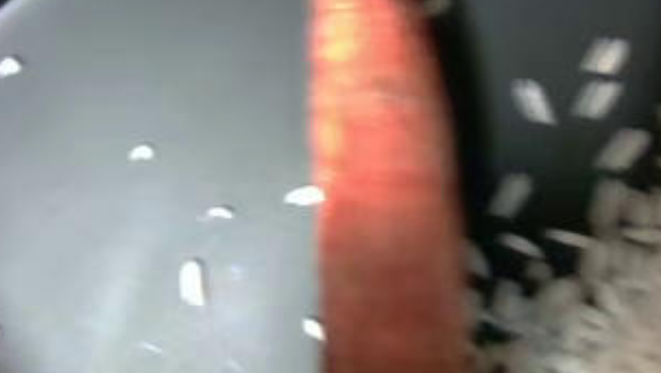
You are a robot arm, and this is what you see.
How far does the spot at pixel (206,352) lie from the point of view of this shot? 121 millimeters
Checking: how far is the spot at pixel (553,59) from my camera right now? 104 millimeters
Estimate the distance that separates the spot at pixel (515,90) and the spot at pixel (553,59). 7 millimeters
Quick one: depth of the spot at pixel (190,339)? 121 millimeters
